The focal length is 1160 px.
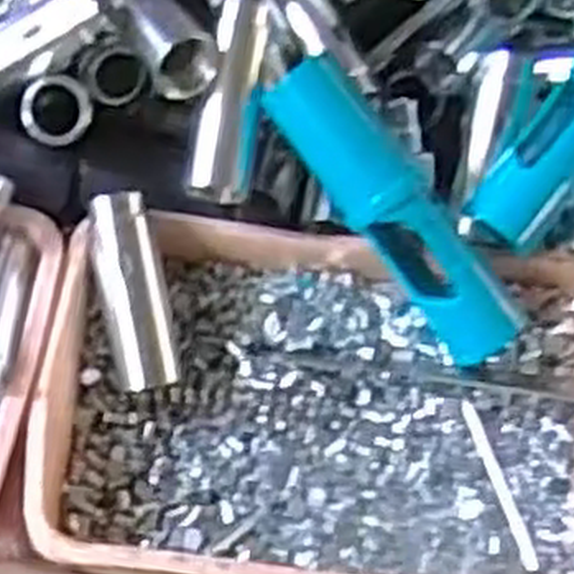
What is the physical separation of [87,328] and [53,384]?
0.129 ft

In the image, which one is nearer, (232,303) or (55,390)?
(55,390)

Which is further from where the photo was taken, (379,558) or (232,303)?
(232,303)

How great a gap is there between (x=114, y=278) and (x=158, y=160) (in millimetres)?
53

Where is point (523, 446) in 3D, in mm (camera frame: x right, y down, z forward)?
(84, 57, 417)

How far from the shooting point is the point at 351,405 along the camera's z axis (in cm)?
42.0

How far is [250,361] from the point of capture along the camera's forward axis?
1.394 feet

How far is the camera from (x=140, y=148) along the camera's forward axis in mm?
433

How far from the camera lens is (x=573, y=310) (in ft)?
1.458

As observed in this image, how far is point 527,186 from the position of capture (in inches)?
16.83

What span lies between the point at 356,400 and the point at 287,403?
25 millimetres

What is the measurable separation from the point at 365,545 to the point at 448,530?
2.9 cm

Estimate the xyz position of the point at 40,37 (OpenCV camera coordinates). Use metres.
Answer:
(-0.086, -0.087, 0.403)

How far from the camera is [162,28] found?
402 millimetres

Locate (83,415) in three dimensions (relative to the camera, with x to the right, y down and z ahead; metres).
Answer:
(-0.072, 0.046, 0.405)

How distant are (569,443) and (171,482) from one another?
5.60 inches

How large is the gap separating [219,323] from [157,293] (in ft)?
0.107

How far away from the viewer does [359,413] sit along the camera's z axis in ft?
1.374

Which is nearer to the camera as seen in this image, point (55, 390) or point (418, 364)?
point (55, 390)

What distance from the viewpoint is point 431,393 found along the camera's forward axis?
1.395 ft

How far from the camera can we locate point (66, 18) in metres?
0.399
